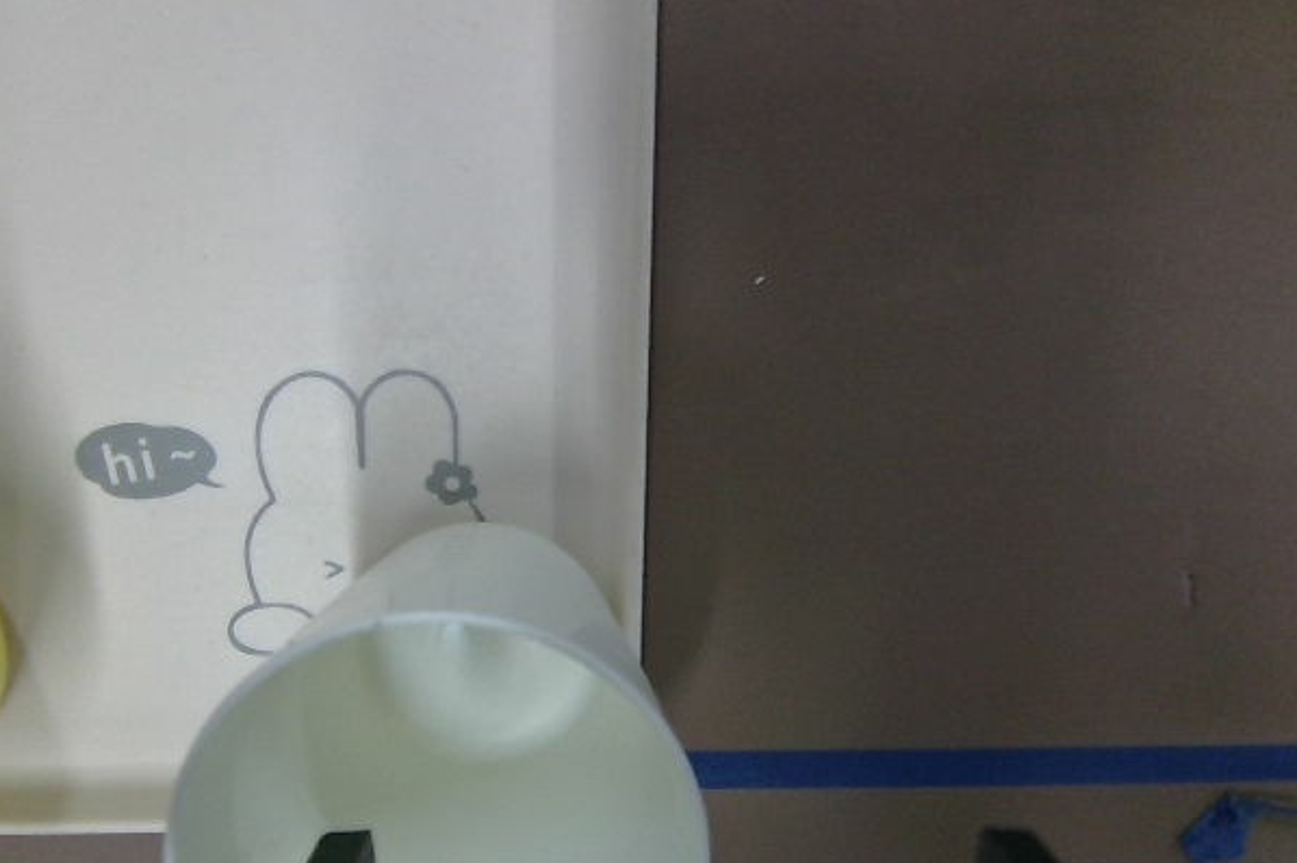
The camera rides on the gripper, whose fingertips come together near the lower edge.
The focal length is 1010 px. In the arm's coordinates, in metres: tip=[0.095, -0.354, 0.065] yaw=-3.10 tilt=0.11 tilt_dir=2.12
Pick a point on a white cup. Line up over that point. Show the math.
White cup: pixel (465, 710)
Where the gripper would land: (686, 852)
Offset right in the image ≈ -0.042 m
Offset up in the image ≈ -0.004 m
Image right, in the arm's axes = (cos(yaw), sin(yaw)) = (cos(-3.10), sin(-3.10)) = (-0.999, -0.042)
Image up, in the arm's axes = (-sin(yaw), cos(yaw)) = (0.042, -0.999)
Move = offset right × image right + offset up × image up = -0.042 × (-0.999, -0.042) + (-0.004) × (0.042, -0.999) = (0.042, 0.006) m
Goal = tip + move = (0.095, -0.354) + (0.042, 0.006) = (0.137, -0.348) m
Length of the move = √(0.042² + 0.006²) = 0.042 m
Lined up already (within 0.02 m)? 0.042 ≥ 0.02, so no
